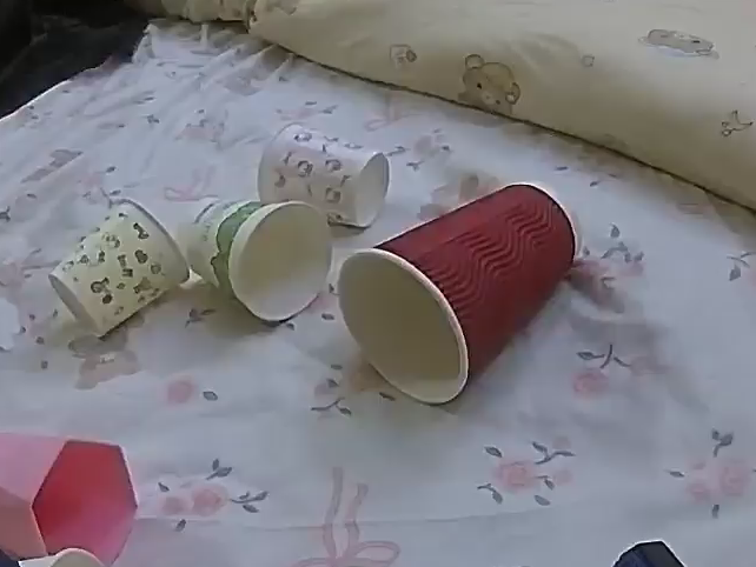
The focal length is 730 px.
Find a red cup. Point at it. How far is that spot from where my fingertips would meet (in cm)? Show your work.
Where the fingertips would meet: at (322, 545), depth ≈ 12.9 cm
Red cup: at (433, 304), depth ≈ 33.2 cm
Ahead = object depth - fingertip depth = 33.2 - 12.9 = 20.3 cm
Right of the fingertips ≈ 5.3 cm
Down from the fingertips ≈ -5.6 cm
Straight-line distance = sqrt(ahead^2 + right^2 + down^2) = sqrt(20.3^2 + 5.3^2 + (-5.6)^2) = 21.7 cm
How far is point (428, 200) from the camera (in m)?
0.510
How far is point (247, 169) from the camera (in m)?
0.581
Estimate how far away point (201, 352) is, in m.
0.435
